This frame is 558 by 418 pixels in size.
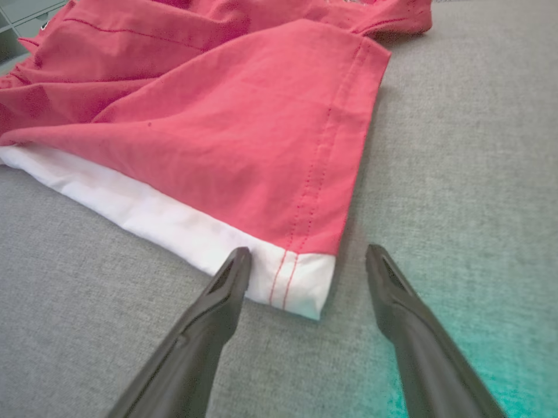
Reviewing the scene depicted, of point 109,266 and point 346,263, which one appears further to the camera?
point 109,266

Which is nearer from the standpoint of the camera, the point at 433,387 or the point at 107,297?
the point at 433,387

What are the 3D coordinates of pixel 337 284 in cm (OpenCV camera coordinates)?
(2.1, 2.7, 10.0)

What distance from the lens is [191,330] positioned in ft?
0.240

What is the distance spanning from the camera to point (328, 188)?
0.363ft

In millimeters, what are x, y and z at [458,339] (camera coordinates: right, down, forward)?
(55, 40, 79)

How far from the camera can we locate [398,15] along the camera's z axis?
190 mm

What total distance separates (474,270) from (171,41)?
20.9 centimetres

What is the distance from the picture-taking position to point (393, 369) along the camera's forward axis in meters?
0.080

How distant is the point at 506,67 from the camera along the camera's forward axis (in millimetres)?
156

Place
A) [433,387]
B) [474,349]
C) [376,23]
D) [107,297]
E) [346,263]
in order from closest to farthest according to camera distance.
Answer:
[433,387] < [474,349] < [346,263] < [107,297] < [376,23]

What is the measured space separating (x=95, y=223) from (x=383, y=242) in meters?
0.145

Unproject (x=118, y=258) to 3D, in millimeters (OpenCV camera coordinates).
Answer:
(-75, 23, 138)

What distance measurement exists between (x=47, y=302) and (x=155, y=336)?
0.216ft

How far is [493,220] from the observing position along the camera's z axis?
0.099 metres

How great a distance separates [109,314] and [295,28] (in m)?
0.165

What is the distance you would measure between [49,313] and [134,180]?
7.3 cm

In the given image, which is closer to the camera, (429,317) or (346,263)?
(429,317)

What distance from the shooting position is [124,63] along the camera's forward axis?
0.195 meters

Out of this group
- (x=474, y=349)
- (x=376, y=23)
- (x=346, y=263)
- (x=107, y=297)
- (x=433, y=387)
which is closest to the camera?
(x=433, y=387)

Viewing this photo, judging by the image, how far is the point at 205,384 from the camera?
6.8cm

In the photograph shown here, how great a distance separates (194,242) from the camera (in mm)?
123

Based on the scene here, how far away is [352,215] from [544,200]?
0.072m
